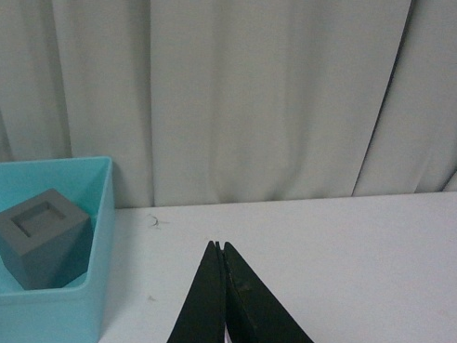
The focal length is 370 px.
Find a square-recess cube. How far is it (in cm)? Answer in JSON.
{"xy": [43, 235], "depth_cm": 41.8}
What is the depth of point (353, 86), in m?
0.47
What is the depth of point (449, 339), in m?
0.39
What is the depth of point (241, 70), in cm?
46.7
